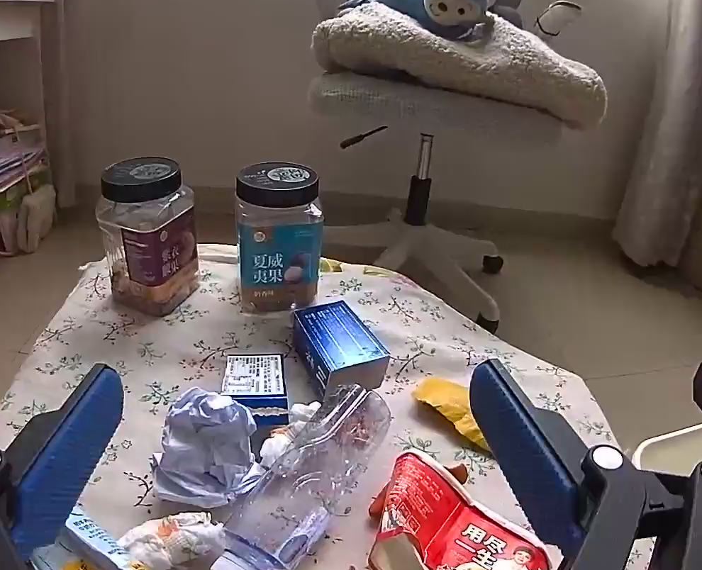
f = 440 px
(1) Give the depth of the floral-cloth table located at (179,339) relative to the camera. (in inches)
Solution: 17.6 inches.
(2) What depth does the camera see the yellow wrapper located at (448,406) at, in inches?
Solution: 15.4 inches.
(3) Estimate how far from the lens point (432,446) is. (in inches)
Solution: 14.6 inches.
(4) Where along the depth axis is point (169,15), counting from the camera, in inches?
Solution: 40.2 inches.
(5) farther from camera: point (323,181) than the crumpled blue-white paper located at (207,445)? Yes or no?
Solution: Yes.
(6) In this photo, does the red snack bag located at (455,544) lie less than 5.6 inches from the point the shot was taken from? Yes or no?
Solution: No.
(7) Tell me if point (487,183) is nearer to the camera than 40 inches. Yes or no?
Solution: No.
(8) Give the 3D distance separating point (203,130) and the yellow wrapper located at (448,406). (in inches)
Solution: 45.4 inches.
